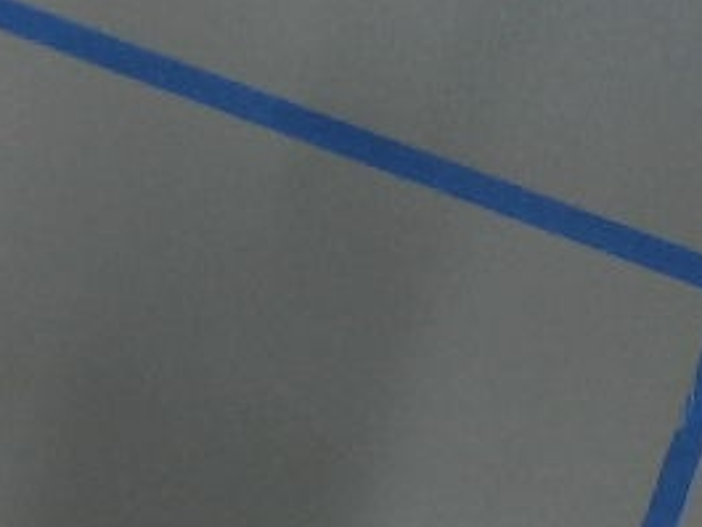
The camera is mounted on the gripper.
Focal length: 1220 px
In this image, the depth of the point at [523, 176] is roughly 36.3 cm.
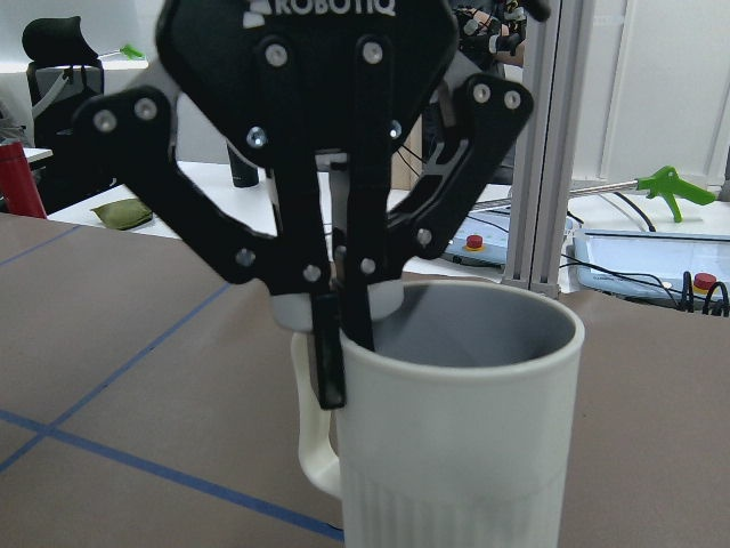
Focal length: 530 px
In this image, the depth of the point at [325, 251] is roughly 16.0 cm.
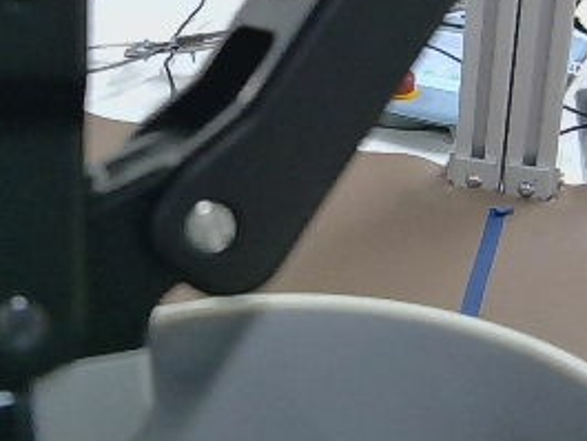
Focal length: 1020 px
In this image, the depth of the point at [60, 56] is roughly 8.6 cm.
